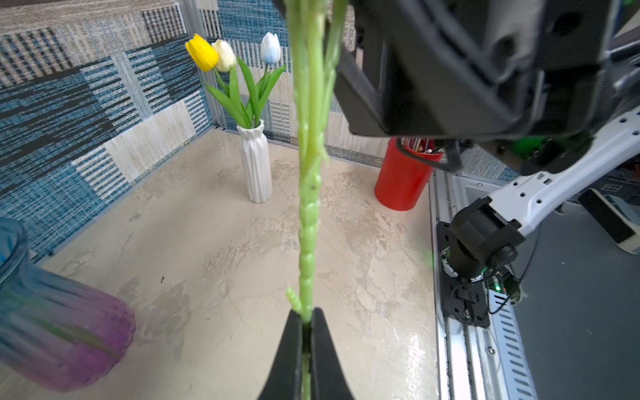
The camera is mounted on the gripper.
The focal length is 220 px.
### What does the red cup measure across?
approximately 10.2 centimetres

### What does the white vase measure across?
approximately 5.7 centimetres

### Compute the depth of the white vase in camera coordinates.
approximately 44.3 centimetres

